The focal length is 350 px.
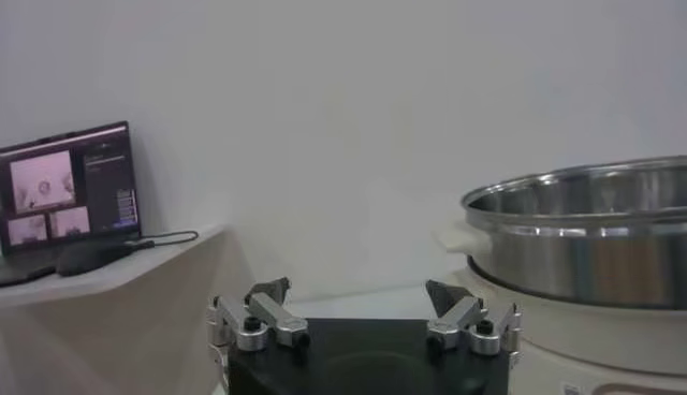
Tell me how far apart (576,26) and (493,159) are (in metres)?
0.28

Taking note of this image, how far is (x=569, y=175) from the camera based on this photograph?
48.8cm

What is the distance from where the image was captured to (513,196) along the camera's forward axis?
49.0 cm

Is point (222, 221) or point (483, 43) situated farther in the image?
point (222, 221)

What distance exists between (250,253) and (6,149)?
625 mm

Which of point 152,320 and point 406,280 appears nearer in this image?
point 406,280

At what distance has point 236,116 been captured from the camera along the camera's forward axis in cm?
76.1

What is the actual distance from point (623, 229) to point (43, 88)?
3.633 feet

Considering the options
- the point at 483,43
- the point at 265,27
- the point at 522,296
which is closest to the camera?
the point at 522,296

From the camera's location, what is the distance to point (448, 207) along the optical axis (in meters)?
0.72

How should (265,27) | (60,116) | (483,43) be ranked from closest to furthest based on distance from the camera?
1. (483,43)
2. (265,27)
3. (60,116)

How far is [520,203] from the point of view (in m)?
0.49

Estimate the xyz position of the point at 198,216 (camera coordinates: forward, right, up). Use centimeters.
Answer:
(79.6, -33.3, -3.9)

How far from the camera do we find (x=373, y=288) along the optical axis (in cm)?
76.1

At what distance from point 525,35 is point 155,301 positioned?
97.8 centimetres

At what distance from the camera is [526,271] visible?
312 millimetres

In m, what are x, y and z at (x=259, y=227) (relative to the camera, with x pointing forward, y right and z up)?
(0.779, -0.190, -0.062)

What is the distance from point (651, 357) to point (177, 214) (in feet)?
2.69

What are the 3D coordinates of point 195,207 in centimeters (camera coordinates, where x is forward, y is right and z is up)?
(79.5, -33.7, -1.9)

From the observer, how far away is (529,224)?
0.30 metres

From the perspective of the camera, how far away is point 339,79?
0.72m

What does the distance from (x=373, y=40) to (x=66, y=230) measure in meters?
0.79
